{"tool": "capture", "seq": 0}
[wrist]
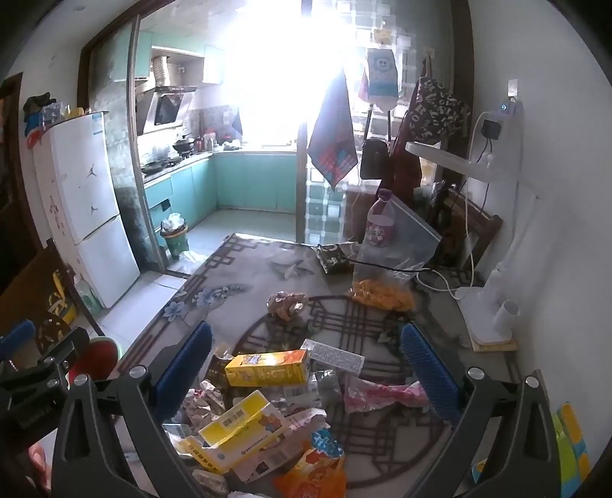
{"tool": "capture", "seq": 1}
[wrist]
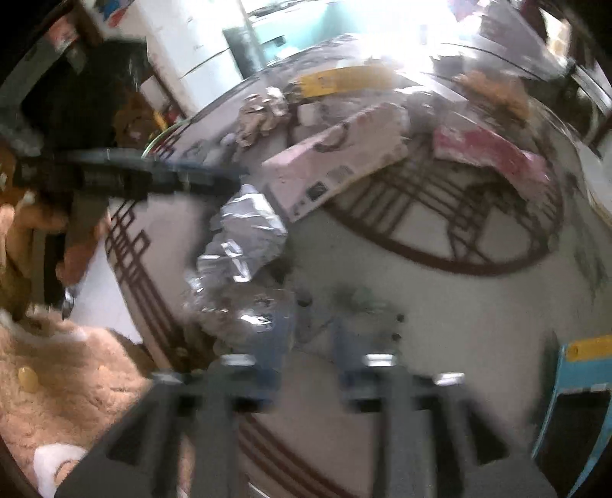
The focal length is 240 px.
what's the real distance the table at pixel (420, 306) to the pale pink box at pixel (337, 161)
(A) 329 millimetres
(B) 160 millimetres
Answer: (B) 160 millimetres
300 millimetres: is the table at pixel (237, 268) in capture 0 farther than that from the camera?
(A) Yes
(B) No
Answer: (A) Yes
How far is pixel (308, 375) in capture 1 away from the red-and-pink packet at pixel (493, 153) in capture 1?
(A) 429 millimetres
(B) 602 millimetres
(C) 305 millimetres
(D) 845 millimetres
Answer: (C) 305 millimetres
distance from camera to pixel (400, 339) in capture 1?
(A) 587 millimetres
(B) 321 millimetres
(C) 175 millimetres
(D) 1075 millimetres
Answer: (C) 175 millimetres
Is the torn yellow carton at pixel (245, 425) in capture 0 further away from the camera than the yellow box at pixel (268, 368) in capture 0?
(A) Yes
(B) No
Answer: (B) No
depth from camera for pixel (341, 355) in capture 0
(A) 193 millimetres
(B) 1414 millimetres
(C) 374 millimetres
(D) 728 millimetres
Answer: (C) 374 millimetres
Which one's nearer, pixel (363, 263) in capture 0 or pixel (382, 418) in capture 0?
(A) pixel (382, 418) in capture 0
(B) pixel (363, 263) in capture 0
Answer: (A) pixel (382, 418) in capture 0
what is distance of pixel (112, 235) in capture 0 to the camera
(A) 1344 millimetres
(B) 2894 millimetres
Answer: (A) 1344 millimetres
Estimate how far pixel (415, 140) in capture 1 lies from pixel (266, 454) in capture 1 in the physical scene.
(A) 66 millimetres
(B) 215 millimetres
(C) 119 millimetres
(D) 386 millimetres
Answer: (D) 386 millimetres
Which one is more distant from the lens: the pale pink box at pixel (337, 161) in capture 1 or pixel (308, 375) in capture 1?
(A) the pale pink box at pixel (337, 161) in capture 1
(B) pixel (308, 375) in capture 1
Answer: (A) the pale pink box at pixel (337, 161) in capture 1
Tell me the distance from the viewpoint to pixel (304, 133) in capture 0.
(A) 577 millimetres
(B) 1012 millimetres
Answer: (B) 1012 millimetres
